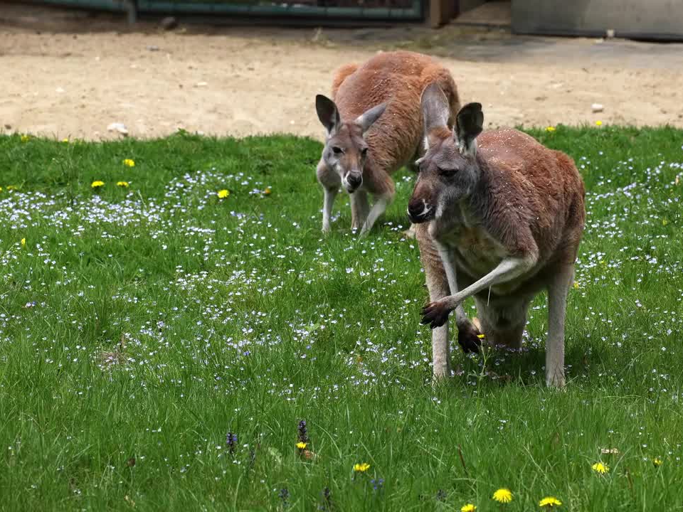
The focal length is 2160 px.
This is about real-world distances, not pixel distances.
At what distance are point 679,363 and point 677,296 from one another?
2101 mm

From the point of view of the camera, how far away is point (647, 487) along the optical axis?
6.25 metres

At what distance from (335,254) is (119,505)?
7006mm

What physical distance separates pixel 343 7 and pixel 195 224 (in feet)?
64.4

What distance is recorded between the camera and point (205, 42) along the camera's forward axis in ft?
101

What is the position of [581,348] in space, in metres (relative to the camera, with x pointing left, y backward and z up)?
(-1.15, -10.30, -0.44)

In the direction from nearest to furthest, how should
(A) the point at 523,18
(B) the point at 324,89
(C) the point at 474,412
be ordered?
(C) the point at 474,412 < (B) the point at 324,89 < (A) the point at 523,18

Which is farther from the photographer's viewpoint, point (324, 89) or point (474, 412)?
point (324, 89)

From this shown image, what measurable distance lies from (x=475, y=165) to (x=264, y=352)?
4.93 feet

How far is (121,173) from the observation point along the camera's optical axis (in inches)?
667

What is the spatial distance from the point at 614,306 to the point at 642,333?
91 cm

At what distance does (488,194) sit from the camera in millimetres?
8693

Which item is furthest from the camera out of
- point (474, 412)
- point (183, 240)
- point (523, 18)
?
point (523, 18)

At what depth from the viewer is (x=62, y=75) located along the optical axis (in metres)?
23.8

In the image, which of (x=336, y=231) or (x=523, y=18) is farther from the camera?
(x=523, y=18)

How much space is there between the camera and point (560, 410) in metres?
8.11

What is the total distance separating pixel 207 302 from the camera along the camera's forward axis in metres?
11.6

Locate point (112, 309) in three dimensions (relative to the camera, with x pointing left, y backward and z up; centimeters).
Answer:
(119, -1126, -28)

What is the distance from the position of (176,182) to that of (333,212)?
1339mm

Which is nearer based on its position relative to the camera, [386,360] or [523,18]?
[386,360]

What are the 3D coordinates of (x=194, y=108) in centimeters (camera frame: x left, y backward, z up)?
(147, -2155, 148)

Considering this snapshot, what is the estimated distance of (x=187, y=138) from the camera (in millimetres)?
19100

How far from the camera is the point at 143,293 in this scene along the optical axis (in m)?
12.0
